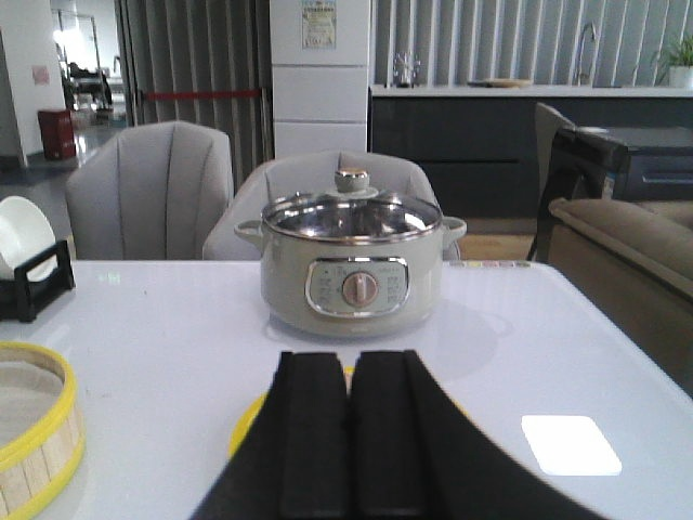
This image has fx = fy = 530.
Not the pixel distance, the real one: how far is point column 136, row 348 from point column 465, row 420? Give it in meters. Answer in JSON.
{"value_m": 0.631}
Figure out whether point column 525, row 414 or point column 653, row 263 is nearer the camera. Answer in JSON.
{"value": "point column 525, row 414"}
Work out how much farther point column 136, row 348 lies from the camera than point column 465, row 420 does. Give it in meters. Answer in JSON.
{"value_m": 0.563}
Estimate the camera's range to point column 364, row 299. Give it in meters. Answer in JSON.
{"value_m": 0.611}
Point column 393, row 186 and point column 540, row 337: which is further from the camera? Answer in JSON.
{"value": "point column 393, row 186"}
